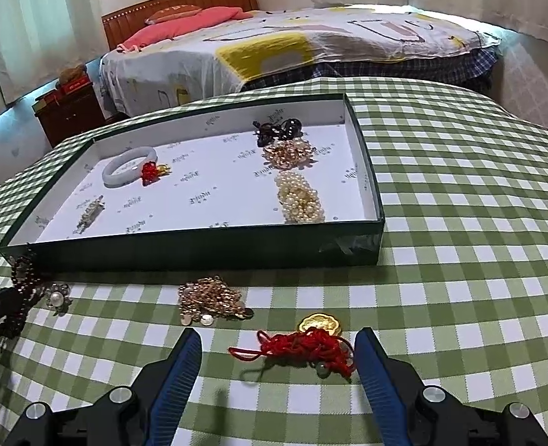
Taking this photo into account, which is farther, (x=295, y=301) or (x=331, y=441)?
(x=295, y=301)

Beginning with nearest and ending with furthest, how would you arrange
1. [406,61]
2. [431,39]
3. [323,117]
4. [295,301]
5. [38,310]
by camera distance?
[295,301] < [38,310] < [323,117] < [406,61] < [431,39]

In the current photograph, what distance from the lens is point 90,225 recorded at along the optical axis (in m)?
0.26

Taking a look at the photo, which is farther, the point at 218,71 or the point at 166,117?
the point at 218,71

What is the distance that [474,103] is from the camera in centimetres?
41.3

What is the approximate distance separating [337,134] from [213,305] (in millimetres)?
220

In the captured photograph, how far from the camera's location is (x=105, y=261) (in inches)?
7.71

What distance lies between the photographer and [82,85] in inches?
66.17

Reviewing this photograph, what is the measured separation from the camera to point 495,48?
1020mm

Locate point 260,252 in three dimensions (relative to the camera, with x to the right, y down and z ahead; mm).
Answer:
(-7, 16, 174)

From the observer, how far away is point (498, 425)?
53mm

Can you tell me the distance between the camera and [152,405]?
66mm

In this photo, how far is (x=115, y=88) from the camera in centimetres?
160.7

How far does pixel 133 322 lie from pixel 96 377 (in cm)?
4.2

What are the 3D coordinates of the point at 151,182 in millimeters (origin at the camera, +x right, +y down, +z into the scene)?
(-121, -42, 290)

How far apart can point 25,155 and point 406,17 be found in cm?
275.8

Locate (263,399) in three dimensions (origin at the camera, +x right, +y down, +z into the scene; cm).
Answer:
(-0.5, 8.0, 12.6)

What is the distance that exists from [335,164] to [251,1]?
9.576 feet

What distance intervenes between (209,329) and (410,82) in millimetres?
520

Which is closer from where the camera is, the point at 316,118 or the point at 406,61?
the point at 316,118

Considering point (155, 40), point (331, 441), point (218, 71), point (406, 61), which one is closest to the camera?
point (331, 441)

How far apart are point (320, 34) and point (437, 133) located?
0.48 m

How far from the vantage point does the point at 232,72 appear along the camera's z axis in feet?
1.78
